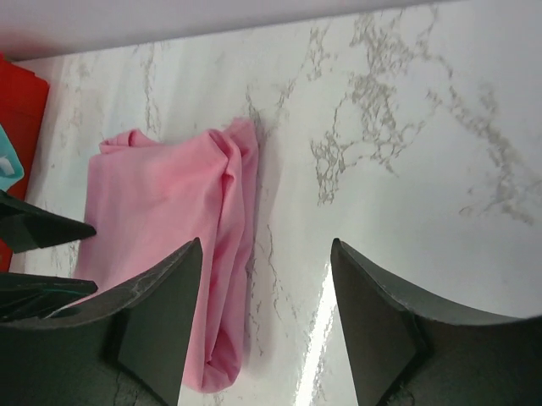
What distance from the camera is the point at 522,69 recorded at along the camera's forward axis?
0.577 ft

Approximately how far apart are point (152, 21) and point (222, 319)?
301mm

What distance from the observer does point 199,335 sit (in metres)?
0.22

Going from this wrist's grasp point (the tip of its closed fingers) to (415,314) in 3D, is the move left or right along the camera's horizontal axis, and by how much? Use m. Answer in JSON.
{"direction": "right", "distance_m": 0.033}

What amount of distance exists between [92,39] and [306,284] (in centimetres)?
42.4

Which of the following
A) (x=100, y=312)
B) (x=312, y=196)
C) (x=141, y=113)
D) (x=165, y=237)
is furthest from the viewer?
(x=141, y=113)

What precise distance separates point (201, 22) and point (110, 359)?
32.1 centimetres

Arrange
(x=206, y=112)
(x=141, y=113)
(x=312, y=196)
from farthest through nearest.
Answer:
(x=141, y=113) > (x=206, y=112) > (x=312, y=196)

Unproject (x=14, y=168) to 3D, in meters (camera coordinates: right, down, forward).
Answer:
(-0.374, -0.052, 0.481)

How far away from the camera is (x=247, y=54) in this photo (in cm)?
29.1

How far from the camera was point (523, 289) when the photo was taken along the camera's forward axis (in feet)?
0.54

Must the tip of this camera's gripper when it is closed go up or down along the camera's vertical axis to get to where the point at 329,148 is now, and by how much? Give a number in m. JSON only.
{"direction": "up", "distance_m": 0.060}

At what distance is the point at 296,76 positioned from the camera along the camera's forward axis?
0.26 meters

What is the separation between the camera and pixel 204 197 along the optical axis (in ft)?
0.79

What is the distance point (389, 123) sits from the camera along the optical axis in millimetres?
213

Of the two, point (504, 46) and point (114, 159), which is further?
point (114, 159)

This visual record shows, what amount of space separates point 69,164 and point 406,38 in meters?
0.45

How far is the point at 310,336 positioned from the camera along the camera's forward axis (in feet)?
0.75

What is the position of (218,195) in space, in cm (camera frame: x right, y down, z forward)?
(-3.7, -0.6, 24.2)

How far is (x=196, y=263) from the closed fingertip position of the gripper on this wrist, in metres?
0.03

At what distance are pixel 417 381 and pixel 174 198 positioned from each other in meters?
0.24

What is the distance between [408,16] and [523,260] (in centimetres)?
16.3

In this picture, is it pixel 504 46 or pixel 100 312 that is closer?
pixel 100 312

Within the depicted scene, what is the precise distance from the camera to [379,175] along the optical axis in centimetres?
21.3

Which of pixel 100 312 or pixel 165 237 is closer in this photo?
pixel 100 312

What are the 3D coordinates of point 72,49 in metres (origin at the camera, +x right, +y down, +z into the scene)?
(-0.296, -0.232, 0.492)

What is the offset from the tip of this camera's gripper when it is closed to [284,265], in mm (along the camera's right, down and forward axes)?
(13, 25, 97)
